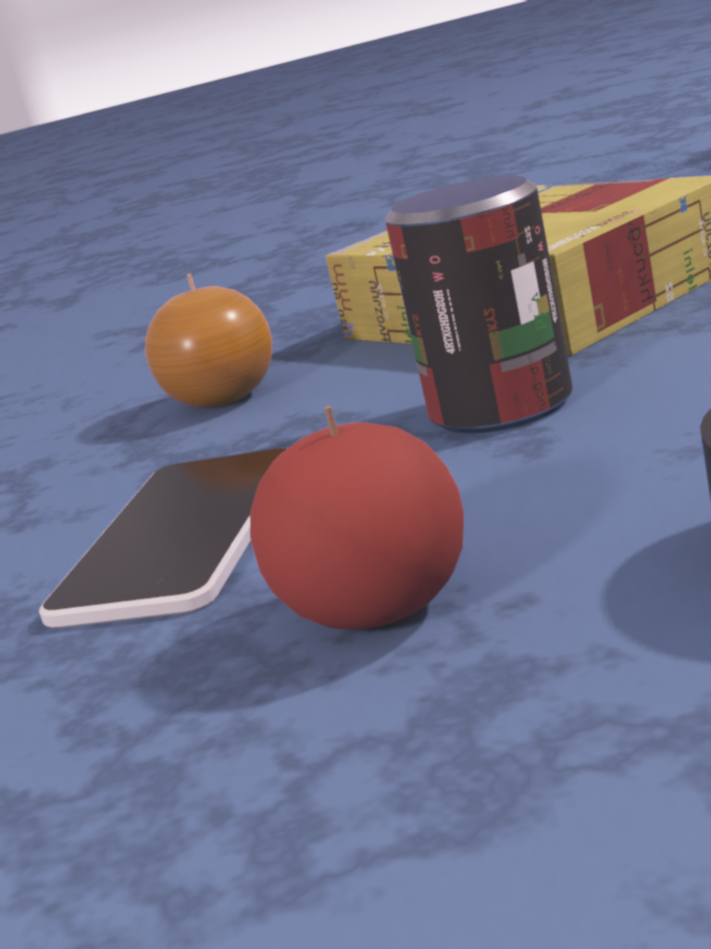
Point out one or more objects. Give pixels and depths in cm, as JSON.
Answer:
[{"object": "can", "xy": [480, 303], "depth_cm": 60.0}]

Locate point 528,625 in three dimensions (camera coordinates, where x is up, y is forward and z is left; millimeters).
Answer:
(-51, 442, -59)

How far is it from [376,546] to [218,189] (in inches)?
55.22

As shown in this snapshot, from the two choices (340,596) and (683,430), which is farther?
(683,430)

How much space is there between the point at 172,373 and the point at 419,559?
34.6 centimetres

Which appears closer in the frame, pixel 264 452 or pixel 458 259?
pixel 458 259

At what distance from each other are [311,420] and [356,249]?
16.5cm

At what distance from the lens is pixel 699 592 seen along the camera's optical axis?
43.6 cm

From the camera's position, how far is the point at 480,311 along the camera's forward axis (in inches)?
23.67

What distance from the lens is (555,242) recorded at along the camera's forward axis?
716mm

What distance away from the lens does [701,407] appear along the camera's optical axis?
0.594 metres

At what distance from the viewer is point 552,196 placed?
84.5 cm

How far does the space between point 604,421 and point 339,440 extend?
202 mm

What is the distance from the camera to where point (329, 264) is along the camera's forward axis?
83.5cm

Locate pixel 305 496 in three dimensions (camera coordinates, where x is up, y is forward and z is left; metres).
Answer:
(-0.007, 0.433, 0.017)

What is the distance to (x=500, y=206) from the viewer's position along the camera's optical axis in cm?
58.8

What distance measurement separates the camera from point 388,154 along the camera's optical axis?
5.539 ft

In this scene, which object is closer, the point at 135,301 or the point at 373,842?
the point at 373,842
